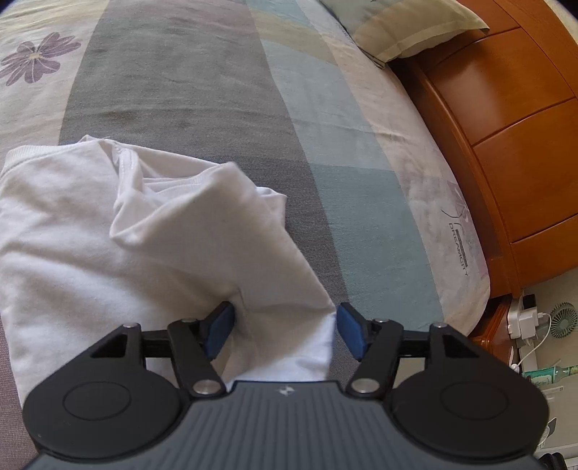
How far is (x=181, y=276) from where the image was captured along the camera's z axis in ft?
0.432

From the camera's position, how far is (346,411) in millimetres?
54

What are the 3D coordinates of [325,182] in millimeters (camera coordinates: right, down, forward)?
(43, -67, 282)

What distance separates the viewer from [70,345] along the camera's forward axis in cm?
9.9

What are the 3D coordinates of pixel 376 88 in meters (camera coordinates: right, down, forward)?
(0.187, -0.323, 0.468)

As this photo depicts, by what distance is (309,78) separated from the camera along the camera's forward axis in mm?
341

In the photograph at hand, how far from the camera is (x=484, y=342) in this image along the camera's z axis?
1.294ft

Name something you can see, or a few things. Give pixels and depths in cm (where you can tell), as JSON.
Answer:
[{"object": "wooden headboard", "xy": [506, 127]}, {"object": "patchwork bedspread", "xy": [202, 90], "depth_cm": 23.2}, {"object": "small fan", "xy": [562, 315]}, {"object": "charger", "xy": [524, 315]}, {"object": "white garment", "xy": [119, 246]}]

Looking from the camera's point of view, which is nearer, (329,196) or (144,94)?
(144,94)

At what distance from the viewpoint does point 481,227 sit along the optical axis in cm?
52.9

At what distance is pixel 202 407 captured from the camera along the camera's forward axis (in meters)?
0.055

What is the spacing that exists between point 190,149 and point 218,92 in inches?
3.35

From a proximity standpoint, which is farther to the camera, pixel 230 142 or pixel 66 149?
pixel 230 142

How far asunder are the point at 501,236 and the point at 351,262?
0.491m

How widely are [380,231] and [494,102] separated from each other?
0.548m

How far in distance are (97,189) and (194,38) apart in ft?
0.844

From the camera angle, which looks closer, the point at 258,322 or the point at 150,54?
the point at 258,322

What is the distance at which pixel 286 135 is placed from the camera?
27.3 cm
